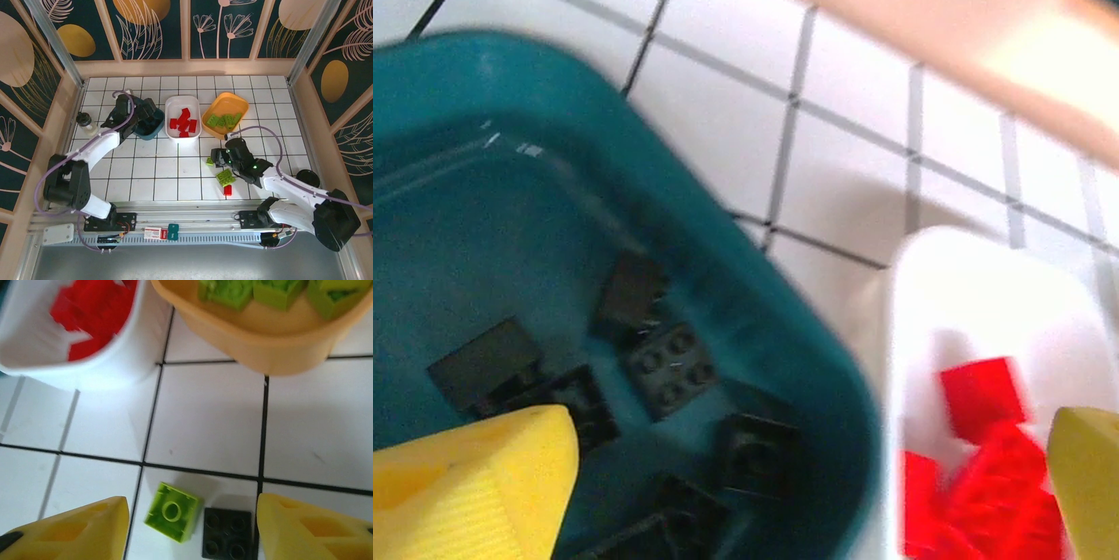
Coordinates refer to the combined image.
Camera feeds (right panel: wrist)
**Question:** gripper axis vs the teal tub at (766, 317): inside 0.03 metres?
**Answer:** no

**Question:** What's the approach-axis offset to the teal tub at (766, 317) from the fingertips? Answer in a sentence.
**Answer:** The forward distance from the fingertips along the gripper's axis to the teal tub at (766, 317) is 5.0 inches.

